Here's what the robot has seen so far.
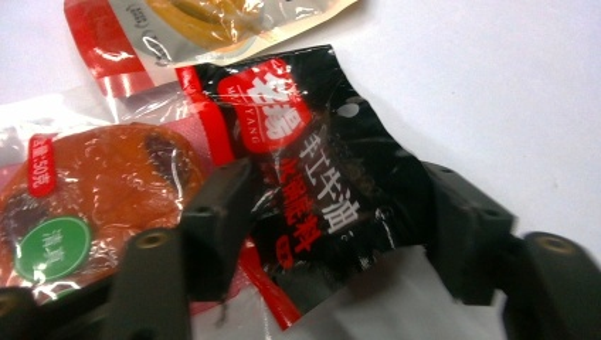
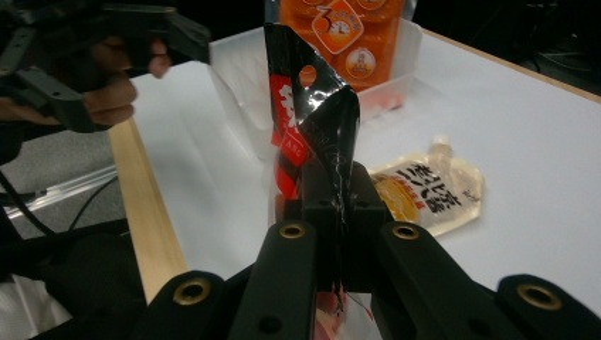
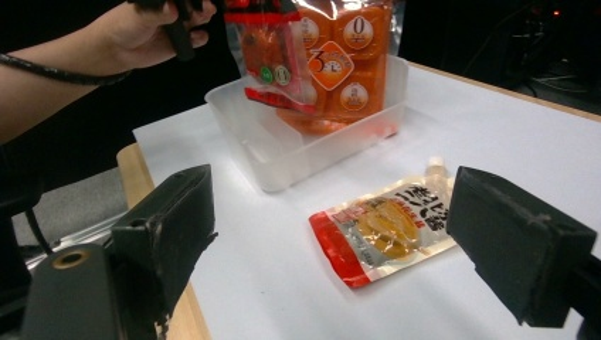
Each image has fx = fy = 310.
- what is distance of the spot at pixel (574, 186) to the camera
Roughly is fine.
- 305 millimetres
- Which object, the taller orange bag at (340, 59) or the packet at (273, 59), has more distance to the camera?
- the taller orange bag
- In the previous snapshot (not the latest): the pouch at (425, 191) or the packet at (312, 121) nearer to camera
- the packet
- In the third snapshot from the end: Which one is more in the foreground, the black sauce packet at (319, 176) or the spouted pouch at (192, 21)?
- the black sauce packet
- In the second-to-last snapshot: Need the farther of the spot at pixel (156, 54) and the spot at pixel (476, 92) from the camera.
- the spot at pixel (476, 92)
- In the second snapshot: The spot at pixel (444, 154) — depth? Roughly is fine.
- 310 millimetres
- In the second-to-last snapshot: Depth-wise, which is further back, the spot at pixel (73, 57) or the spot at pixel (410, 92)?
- the spot at pixel (410, 92)
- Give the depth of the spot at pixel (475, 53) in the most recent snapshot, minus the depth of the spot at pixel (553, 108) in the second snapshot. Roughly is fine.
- 1021 millimetres
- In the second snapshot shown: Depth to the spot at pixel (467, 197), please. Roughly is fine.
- 276 millimetres
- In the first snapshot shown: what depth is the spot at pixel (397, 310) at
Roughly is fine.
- 98 millimetres
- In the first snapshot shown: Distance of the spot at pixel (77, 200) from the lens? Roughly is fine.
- 89 millimetres
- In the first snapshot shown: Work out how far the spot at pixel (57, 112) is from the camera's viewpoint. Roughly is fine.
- 135 millimetres
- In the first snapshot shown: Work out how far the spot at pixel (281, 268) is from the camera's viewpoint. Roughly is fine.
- 82 millimetres
